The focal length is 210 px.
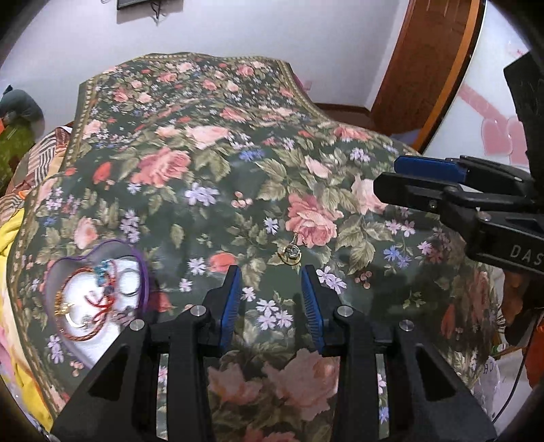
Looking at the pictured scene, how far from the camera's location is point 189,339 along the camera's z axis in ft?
0.202

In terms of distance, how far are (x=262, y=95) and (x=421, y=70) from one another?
1707 millimetres

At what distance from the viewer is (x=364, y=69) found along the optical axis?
59.31 inches

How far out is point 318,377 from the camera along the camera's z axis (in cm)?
11.7

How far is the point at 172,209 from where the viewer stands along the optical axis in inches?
6.50

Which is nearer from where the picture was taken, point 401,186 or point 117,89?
point 401,186

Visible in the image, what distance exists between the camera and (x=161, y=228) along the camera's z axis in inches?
6.34

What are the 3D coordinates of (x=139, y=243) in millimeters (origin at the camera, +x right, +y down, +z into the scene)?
(-117, 21, 156)

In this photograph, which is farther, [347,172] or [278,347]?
[347,172]

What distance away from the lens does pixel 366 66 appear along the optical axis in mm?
1477

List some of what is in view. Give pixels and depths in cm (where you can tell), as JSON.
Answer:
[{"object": "purple heart-shaped box", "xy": [99, 292]}, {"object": "small gold trinket", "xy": [290, 253], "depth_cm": 18.3}]

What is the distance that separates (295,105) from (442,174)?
59.2 centimetres

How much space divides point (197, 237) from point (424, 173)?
17.7 cm

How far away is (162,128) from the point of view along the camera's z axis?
22.6cm

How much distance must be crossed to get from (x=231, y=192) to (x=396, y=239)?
157 millimetres

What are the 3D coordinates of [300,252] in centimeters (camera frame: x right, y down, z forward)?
(2.5, 3.0, 18.5)

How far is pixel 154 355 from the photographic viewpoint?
60mm

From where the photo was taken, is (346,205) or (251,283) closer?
(251,283)
